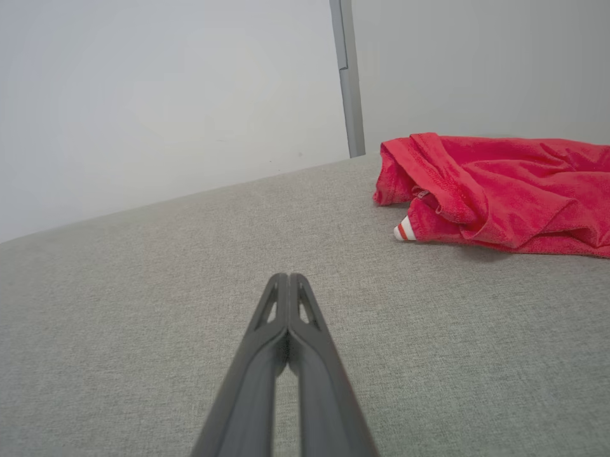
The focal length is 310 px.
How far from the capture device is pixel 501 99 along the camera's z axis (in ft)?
2.066

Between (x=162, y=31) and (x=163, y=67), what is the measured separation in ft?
0.185

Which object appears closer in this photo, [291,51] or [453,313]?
[453,313]

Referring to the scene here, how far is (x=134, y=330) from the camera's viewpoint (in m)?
0.240

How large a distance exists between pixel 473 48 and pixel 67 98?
2.469 ft

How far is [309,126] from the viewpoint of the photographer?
0.607 m

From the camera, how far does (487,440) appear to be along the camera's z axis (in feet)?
0.493

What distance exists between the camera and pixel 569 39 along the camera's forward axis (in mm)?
564

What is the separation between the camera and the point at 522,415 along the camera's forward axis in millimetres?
154

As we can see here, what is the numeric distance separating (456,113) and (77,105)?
0.734 meters

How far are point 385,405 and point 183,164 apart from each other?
23.14 inches

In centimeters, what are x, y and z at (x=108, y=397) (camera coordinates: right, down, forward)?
(-13.3, 11.5, 20.1)

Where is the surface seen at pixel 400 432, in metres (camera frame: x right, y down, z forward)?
(0.049, 0.104, 0.161)

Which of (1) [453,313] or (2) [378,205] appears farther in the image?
(2) [378,205]

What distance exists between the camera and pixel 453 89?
622 mm

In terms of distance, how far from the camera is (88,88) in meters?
0.533

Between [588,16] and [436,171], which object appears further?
[588,16]

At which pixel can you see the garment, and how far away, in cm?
(527, 190), 23.2 cm
